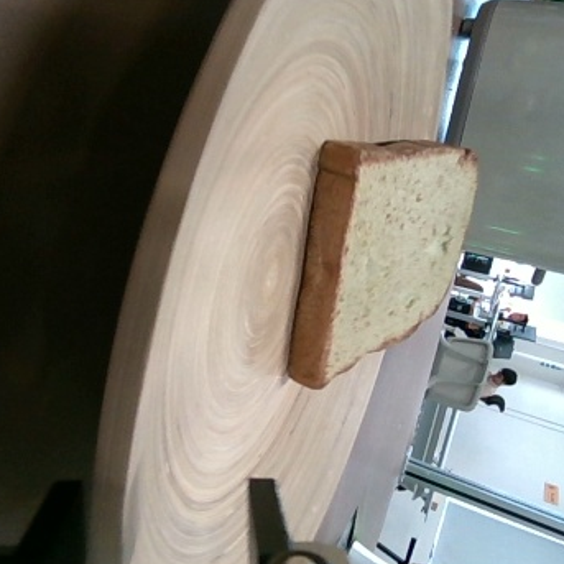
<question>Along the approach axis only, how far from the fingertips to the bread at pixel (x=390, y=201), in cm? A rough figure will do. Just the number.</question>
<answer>12</answer>
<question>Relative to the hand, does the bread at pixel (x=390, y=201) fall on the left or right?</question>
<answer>right</answer>
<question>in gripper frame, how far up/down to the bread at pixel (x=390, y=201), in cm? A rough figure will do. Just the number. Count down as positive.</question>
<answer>-8</answer>
